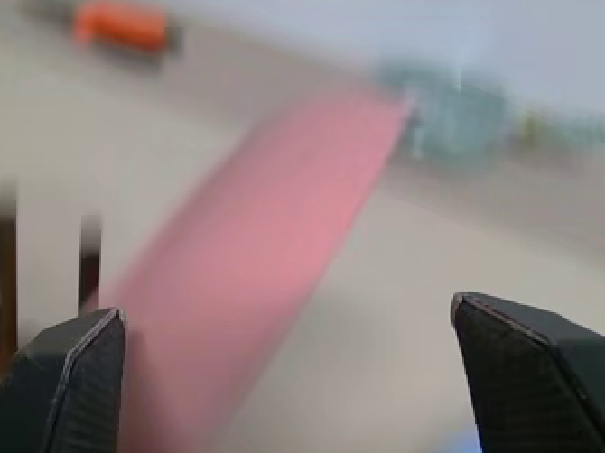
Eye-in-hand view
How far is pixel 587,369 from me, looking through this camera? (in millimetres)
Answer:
Roughly 76 mm.
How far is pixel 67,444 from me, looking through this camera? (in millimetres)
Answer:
Roughly 66 mm.
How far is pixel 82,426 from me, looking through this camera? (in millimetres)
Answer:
Roughly 72 mm.
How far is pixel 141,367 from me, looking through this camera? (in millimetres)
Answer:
Roughly 100 mm.
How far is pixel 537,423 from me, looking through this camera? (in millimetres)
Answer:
Roughly 79 mm.
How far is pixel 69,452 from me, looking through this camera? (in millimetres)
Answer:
Roughly 67 mm.
